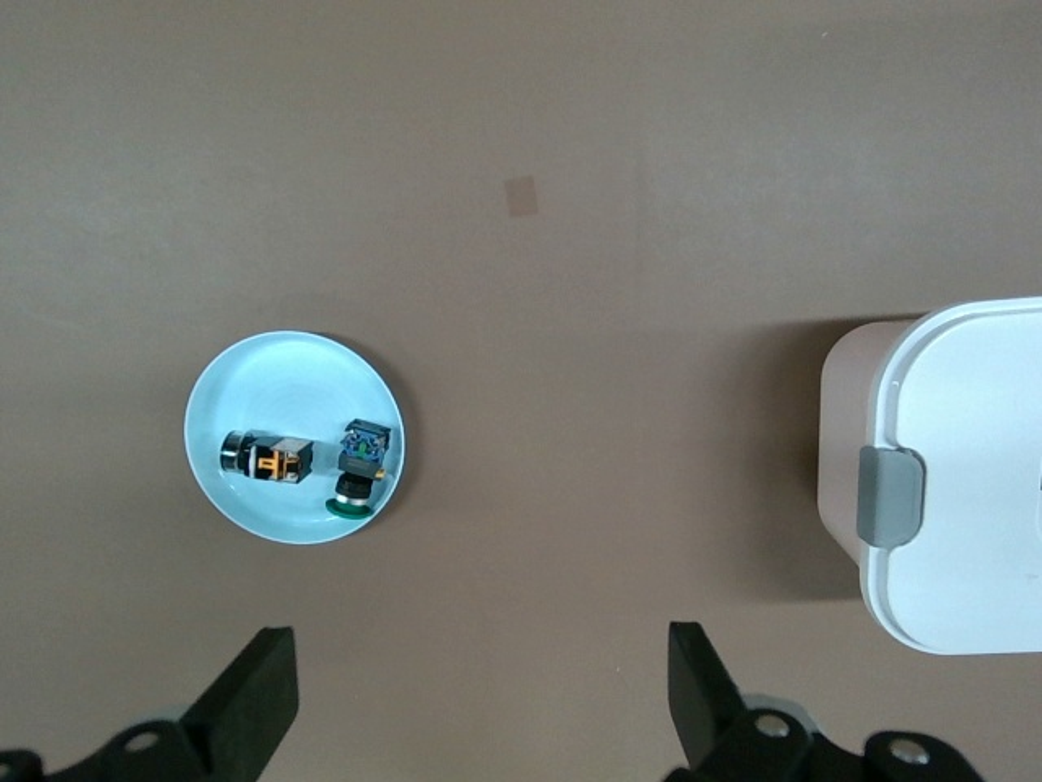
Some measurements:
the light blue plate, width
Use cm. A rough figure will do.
18 centimetres.
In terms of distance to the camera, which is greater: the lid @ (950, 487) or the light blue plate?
The light blue plate.
